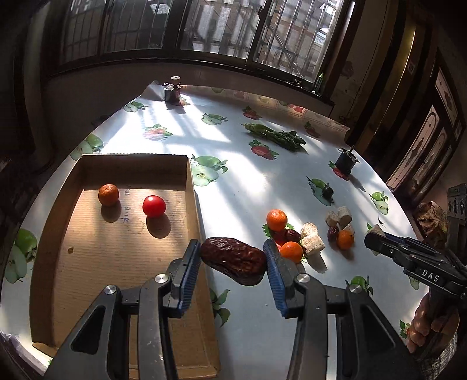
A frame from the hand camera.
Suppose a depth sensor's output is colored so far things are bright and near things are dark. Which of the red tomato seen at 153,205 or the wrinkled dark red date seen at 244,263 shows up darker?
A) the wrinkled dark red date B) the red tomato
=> A)
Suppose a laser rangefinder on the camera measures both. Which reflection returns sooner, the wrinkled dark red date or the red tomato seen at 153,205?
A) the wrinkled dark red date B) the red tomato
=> A)
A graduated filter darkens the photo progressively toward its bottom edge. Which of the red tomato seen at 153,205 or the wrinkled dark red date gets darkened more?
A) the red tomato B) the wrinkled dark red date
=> B)
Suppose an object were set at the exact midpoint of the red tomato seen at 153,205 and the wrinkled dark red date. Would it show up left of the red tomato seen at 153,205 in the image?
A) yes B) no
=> B)
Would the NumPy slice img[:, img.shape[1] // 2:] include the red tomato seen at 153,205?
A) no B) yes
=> A)
